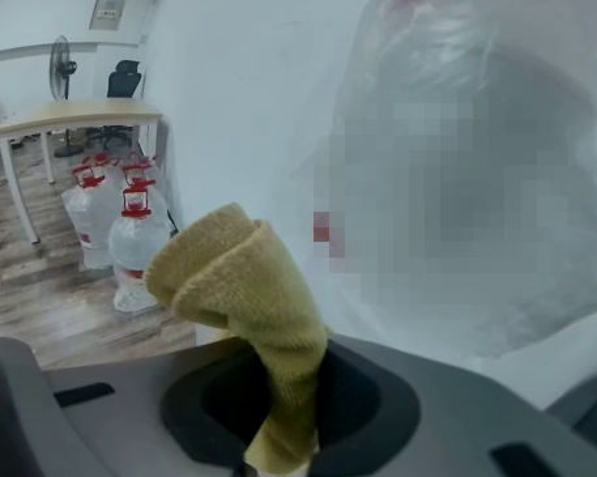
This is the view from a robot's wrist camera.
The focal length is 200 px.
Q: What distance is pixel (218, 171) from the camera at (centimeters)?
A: About 65.5 cm
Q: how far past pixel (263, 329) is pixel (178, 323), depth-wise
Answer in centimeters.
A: About 72.4 cm
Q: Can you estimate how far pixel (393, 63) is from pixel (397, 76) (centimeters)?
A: About 2.8 cm
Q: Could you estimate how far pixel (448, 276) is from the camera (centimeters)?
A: About 27.4 cm
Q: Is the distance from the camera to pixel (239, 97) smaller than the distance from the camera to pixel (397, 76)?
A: No
